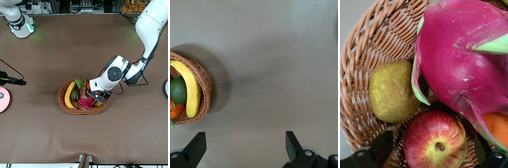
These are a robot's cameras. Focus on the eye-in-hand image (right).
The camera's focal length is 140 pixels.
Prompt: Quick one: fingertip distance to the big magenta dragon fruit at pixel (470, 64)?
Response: Approximately 4.2 inches

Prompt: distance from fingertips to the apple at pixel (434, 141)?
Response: Approximately 1.1 inches

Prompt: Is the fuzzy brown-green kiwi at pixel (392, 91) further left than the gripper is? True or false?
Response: True

